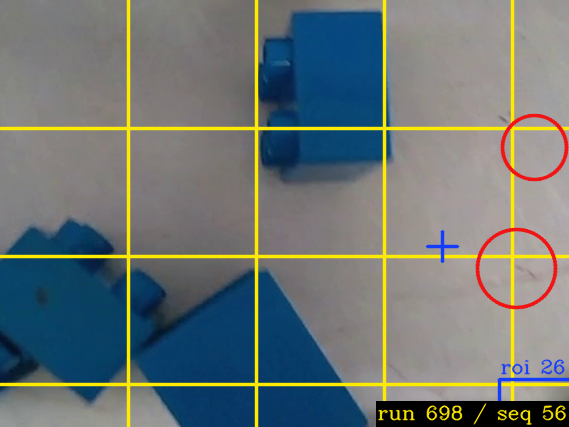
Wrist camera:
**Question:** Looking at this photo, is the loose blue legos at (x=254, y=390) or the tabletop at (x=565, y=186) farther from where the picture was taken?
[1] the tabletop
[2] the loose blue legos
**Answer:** [1]

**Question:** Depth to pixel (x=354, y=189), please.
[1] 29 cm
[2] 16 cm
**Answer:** [2]

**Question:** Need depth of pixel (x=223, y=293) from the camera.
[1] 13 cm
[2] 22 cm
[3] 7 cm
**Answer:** [1]

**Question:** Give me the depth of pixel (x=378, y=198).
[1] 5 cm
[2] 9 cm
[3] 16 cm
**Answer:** [3]

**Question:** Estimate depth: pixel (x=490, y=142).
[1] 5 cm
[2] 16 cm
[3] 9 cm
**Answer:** [2]

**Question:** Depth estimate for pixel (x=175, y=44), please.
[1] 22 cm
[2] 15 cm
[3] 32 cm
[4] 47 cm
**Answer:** [2]

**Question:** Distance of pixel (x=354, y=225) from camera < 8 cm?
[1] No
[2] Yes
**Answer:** [1]

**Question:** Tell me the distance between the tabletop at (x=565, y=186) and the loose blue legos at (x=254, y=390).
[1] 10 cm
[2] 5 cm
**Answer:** [1]

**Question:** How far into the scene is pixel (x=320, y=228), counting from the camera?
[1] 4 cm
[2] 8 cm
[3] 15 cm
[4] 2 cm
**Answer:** [3]

